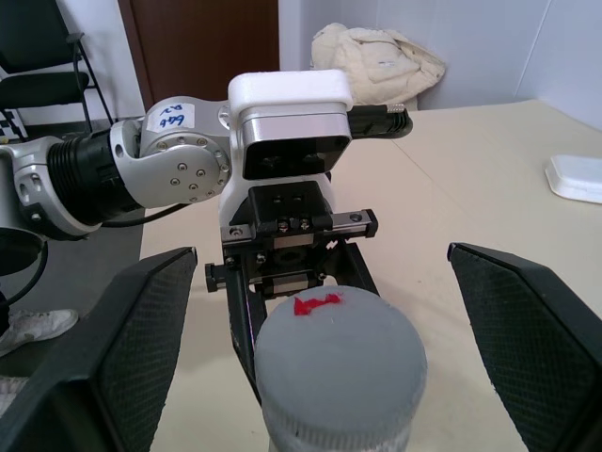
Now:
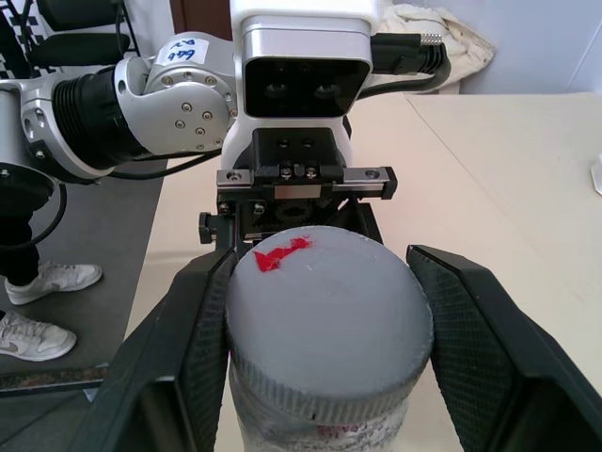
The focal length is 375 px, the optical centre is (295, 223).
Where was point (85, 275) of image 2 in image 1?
[60, 321]
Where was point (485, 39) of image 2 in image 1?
[435, 55]
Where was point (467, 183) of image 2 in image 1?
[437, 196]
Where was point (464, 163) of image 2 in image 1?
[431, 177]
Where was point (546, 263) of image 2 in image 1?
hidden
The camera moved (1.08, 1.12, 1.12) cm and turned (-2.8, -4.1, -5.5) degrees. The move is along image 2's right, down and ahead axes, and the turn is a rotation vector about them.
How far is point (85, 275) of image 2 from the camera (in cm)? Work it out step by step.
Match in image 1: (60, 321)
Lens distortion: small
With the camera's turn undone = (60, 321) rotated by (2.8, 4.1, 5.5) degrees = (91, 278)
Parallax in x = 91 - 85 = 6 px, too small to triangulate
Estimated depth ≈ 119.1 cm
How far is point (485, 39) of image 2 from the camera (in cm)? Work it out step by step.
Match in image 1: (435, 55)
Lens distortion: small
With the camera's turn undone = (435, 55) rotated by (2.8, 4.1, 5.5) degrees = (488, 43)
Parallax in y = 43 - 39 = 4 px, too small to triangulate
Estimated depth ≈ 109.3 cm
